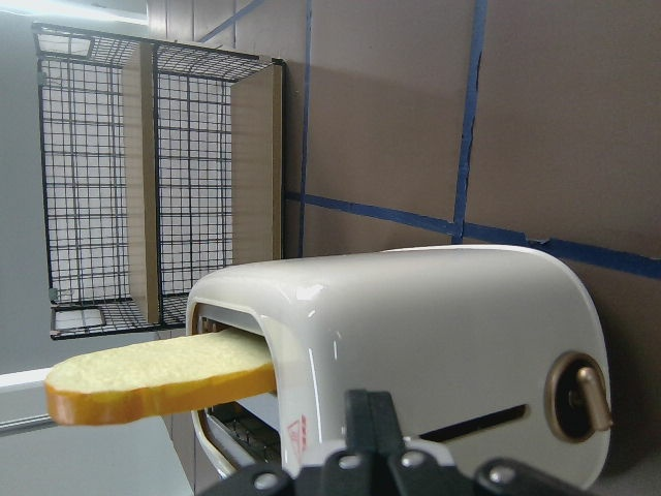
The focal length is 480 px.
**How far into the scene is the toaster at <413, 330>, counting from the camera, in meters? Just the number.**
0.182

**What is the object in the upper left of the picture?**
It is a black wire-mesh rack with wood-coloured shelves.

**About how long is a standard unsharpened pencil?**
It is about 19 centimetres, or 7.5 inches, long.

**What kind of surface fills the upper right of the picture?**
A brown surface with strips of blue tape

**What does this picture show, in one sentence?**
A white toaster with a slice of bread sticking out of a slot lies sideways in the view, with a black wire rack behind it and part of a gripper at the bottom edge.

